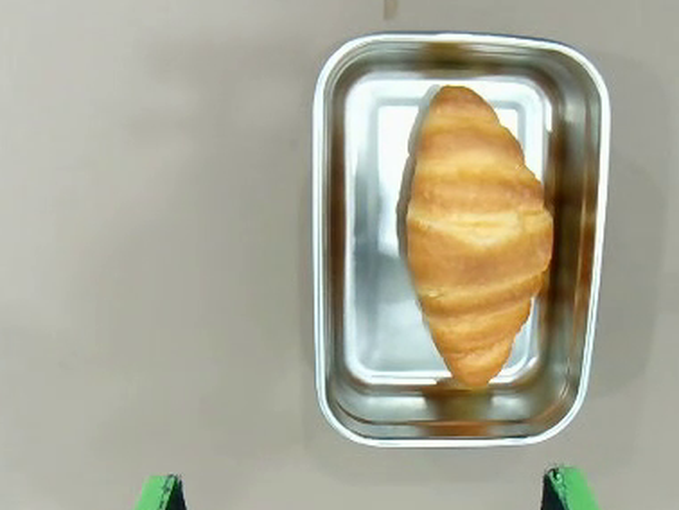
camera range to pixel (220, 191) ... 32.6 cm
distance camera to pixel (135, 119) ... 32.0 cm
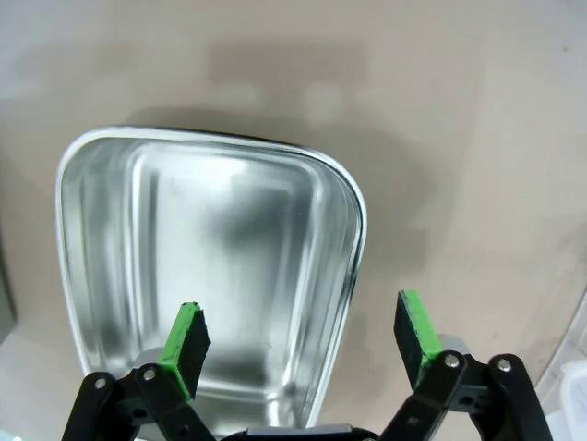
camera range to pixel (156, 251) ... 18.2 cm
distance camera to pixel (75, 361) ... 21.2 cm
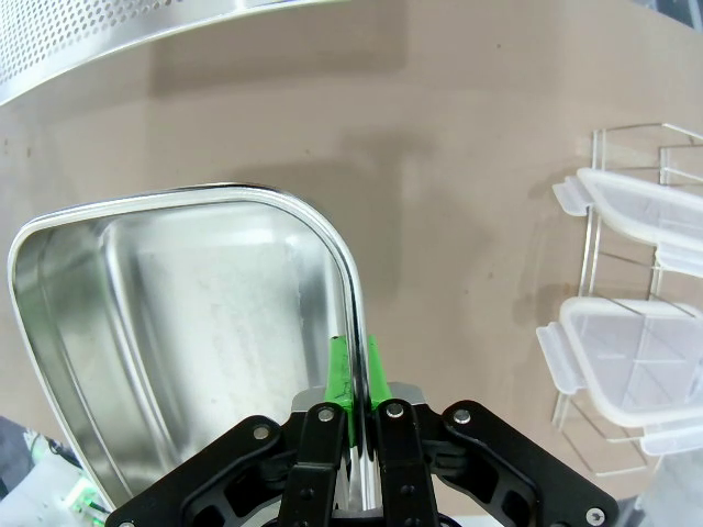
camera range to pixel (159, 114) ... 33.4 cm
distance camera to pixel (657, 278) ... 32.9 cm
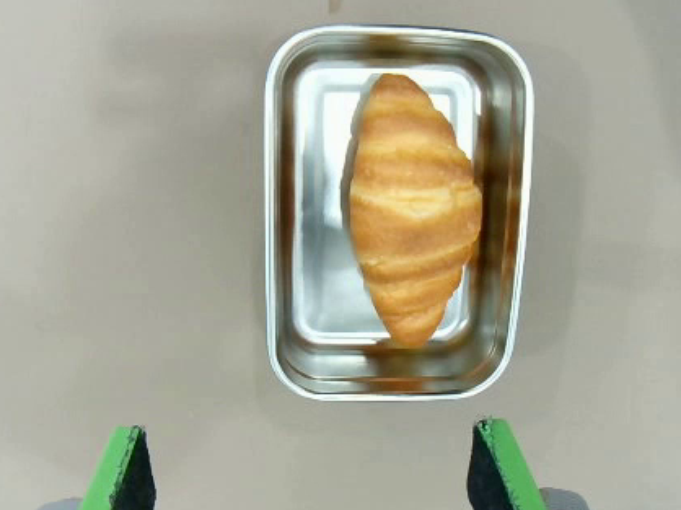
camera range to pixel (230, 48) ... 30.4 cm
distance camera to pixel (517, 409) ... 36.7 cm
